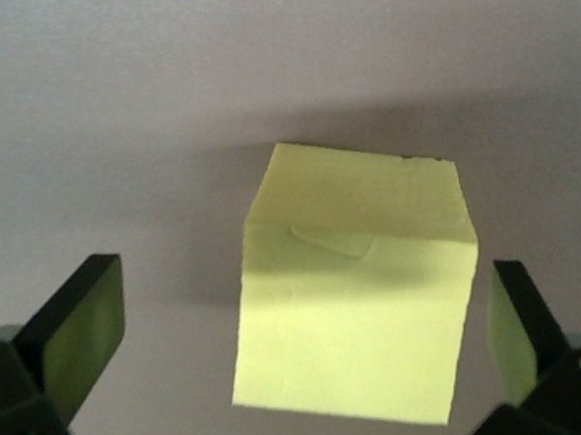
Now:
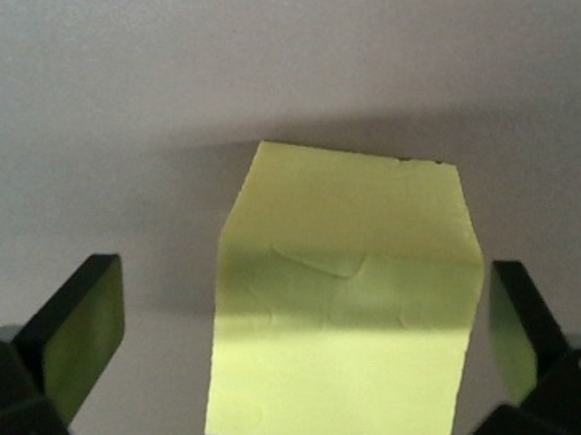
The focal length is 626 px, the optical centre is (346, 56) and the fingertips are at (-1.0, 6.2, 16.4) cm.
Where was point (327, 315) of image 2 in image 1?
[341, 292]
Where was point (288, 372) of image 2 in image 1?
[307, 345]
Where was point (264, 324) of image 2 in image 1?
[285, 302]
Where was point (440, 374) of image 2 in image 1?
[441, 344]
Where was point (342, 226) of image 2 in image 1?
[352, 214]
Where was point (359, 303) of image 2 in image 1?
[369, 281]
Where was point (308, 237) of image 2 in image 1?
[322, 223]
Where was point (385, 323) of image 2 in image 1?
[392, 298]
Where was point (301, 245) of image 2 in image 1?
[317, 232]
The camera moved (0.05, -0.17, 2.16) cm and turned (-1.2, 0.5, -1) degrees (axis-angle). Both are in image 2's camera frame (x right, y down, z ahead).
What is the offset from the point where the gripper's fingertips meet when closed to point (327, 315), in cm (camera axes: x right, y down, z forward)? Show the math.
In image 1: (341, 292)
Lens distortion: small
Without the rotation = (341, 292) rotated by (1.2, -0.5, 1) degrees = (332, 277)
Disparity in y = 277 - 315 = -38 px
Pixels from centre = 277 - 56 = 221 px
Depth = (focal length × move down - pixels from centre × move ahead) / disparity = (626 × (-0.17) - 221 × 2.16) / (-38) = (-106.42 - 477.36) / (-38) = -583.78 / (-38) = 15.4 cm
Right of the camera = (x - centre x) × depth / focal length = (327 - 346) × 15.4 / 626 = -0.5 cm
Down from the camera = (y - centre y) × depth / focal length = (315 - 56) × 15.4 / 626 = 6.4 cm
From the fingertips = (right, down, depth) - fingertips = (-0.5, 6.4, 15.4) - (-1.0, 6.2, 16.4) = (0.5, 0.2, -1.0) cm
Between the fingers? yes
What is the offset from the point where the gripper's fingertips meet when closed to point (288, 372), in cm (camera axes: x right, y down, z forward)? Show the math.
In image 1: (307, 345)
Lens distortion: small
Without the rotation = (307, 345) rotated by (1.2, -0.5, 1) degrees = (297, 329)
Disparity in y = 329 - 372 = -43 px
Pixels from centre = 329 - 56 = 273 px
Depth = (focal length × move down - pixels from centre × move ahead) / disparity = (626 × (-0.17) - 273 × 2.16) / (-43) = (-106.42 - 589.68) / (-43) = -696.1 / (-43) = 16.2 cm
Right of the camera = (x - centre x) × depth / focal length = (288 - 346) × 16.2 / 626 = -1.5 cm
Down from the camera = (y - centre y) × depth / focal length = (372 - 56) × 16.2 / 626 = 8.2 cm
From the fingertips = (right, down, depth) - fingertips = (-1.5, 8.2, 16.2) - (-1.0, 6.2, 16.4) = (-0.5, 2.0, -0.2) cm
Between the fingers? no
